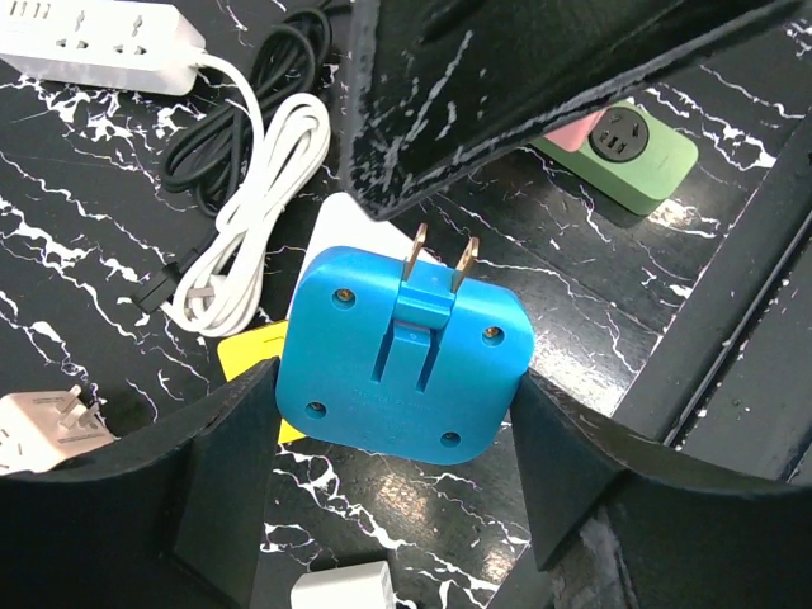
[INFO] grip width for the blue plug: 63 mm
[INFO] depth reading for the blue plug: 128 mm
